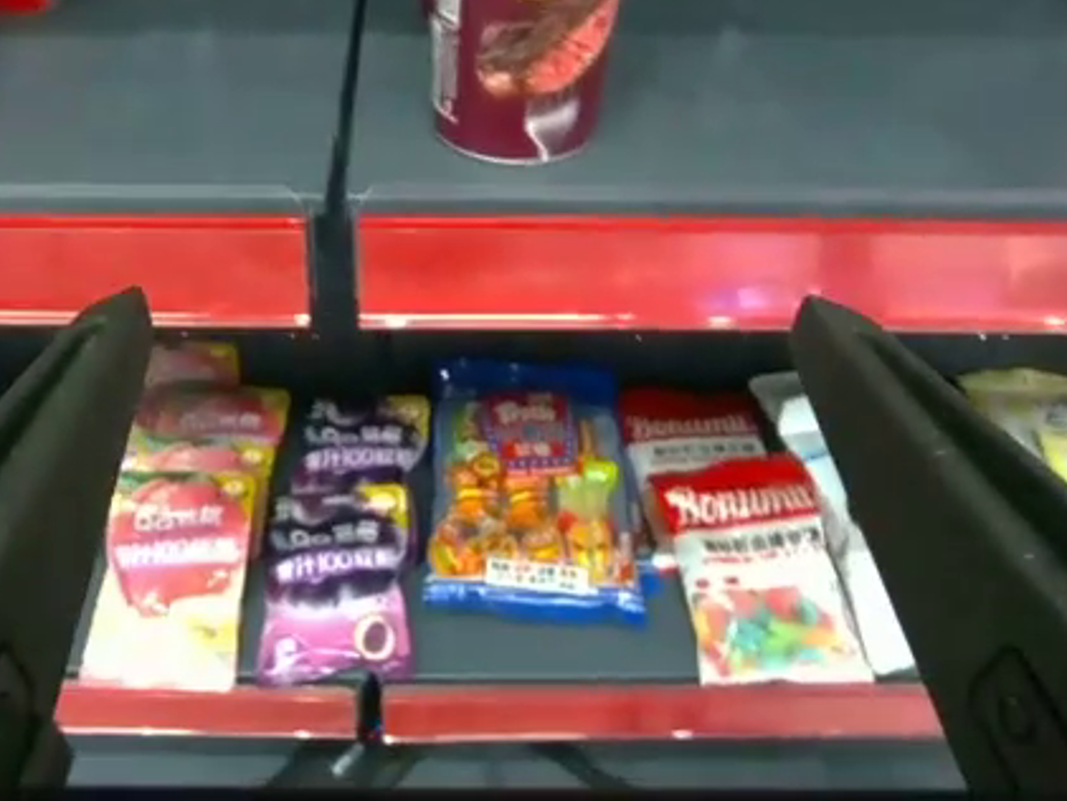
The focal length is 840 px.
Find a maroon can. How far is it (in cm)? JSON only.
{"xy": [520, 16], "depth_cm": 26.9}
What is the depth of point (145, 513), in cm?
62.0
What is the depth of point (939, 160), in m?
0.307
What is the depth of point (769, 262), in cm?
28.8
